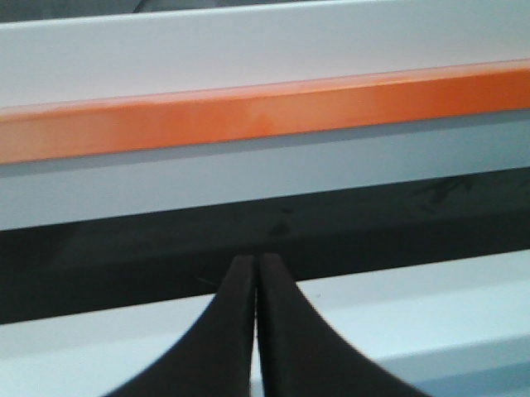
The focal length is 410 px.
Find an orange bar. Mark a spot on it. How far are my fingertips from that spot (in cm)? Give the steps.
Where the fingertips would meet: pixel (256, 282), depth ≈ 12.0 cm
Orange bar: pixel (249, 116), depth ≈ 19.6 cm
Ahead = object depth − fingertip depth = 19.6 − 12.0 = 7.6 cm
Right of the fingertips ≈ -0.3 cm
Down from the fingertips ≈ -6.1 cm
Total distance = √(ahead² + right² + down²) = √(7.6² + (-0.3)² + (-6.1)²) = 9.7 cm
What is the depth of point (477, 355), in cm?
21.4
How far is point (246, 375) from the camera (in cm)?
6.5
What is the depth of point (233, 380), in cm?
6.1
